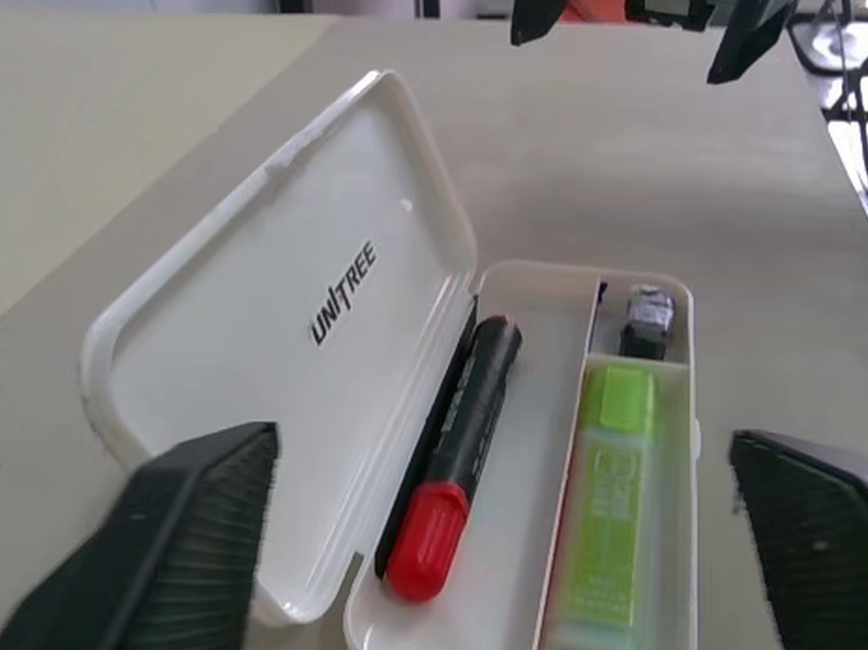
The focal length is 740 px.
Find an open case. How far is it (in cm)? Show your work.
Position in the image: (289, 310)
Endpoints: (181, 241), (696, 617)
Span in pixels = √((696 − 181)² + (617 − 241)²) = 638 px
True span ≈ 15.9 cm
Distance = focal length × true span / span in pixels = 740 × 15.9 / 638 = 18.4 cm
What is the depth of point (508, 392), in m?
0.280
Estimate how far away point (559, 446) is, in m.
0.258
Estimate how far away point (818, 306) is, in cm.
32.6
